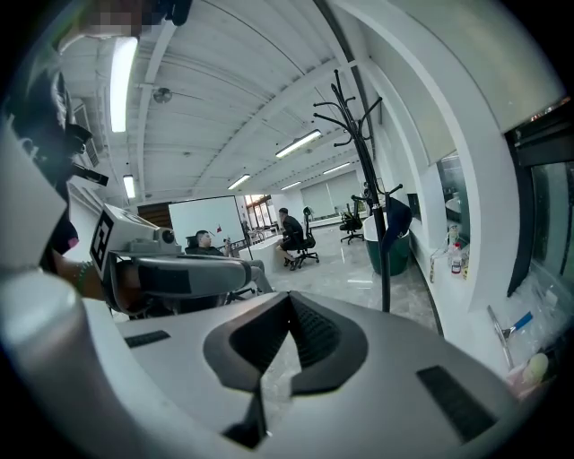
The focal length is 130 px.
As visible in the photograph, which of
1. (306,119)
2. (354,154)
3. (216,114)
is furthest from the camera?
(354,154)

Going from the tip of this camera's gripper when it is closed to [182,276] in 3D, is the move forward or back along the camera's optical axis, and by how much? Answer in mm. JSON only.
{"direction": "back", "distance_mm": 23}

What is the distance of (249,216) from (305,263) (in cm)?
259.9

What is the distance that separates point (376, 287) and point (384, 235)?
1204 mm

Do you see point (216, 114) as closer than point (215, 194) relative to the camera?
Yes

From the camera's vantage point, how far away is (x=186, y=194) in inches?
166.61

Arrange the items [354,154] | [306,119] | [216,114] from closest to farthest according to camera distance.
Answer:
1. [216,114]
2. [306,119]
3. [354,154]

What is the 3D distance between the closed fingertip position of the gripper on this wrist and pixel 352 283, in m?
1.91

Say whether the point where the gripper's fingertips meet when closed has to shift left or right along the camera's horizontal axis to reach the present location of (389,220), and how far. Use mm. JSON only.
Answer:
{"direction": "right", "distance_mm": 500}

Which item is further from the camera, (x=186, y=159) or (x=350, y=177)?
(x=350, y=177)

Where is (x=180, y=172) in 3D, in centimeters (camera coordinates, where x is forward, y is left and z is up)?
(297.3, 293.3, 149.2)

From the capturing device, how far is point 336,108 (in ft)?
6.96

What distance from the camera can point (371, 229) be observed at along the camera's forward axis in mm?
1910

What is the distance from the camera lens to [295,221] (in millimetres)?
2841

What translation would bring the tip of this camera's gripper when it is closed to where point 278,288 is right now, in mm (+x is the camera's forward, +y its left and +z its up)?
(1980, 149, -946)

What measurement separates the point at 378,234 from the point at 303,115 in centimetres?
275.3

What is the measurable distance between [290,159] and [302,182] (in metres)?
1.05

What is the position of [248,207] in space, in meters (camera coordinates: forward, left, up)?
(4.518, 1.348, 0.674)

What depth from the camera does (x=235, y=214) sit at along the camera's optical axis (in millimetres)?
2541

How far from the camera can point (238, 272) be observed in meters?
0.10

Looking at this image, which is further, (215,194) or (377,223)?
(215,194)

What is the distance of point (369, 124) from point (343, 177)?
83.51 inches

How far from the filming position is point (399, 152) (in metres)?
1.81

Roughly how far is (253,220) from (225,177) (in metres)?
1.77

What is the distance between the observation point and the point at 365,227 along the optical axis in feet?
6.33

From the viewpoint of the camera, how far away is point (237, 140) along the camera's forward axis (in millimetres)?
2402

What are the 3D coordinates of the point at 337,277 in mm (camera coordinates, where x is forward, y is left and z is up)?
(1917, -755, -769)
